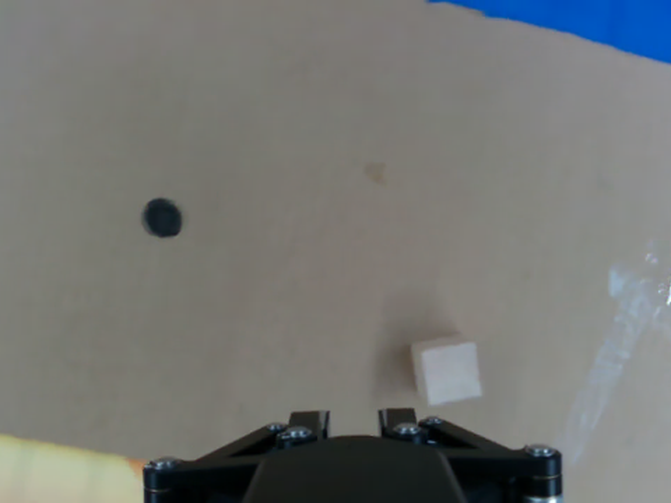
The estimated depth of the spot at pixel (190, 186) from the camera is 36.1 centimetres.
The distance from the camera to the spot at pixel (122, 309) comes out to 35.8 centimetres.
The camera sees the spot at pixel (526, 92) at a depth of 37.3 centimetres.
